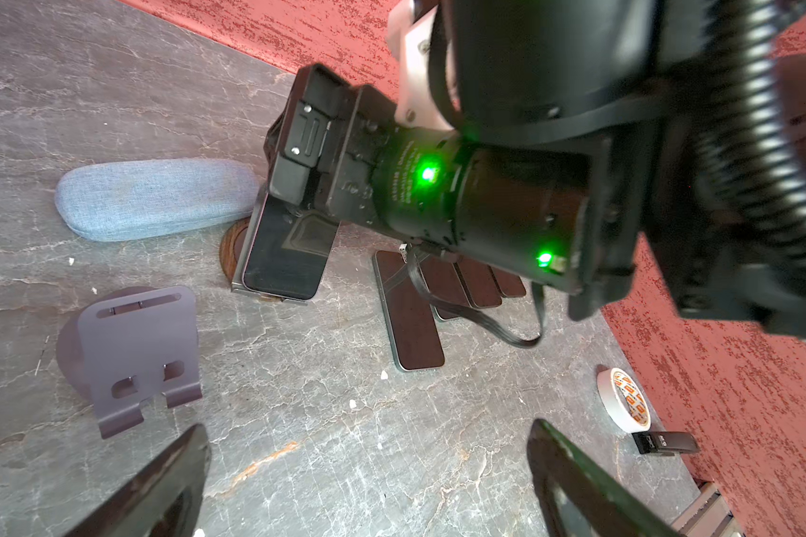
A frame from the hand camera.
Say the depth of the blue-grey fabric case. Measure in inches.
10.9
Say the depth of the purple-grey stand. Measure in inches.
7.6
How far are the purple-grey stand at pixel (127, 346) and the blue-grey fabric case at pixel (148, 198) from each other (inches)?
5.3
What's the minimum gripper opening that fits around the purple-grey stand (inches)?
3.7
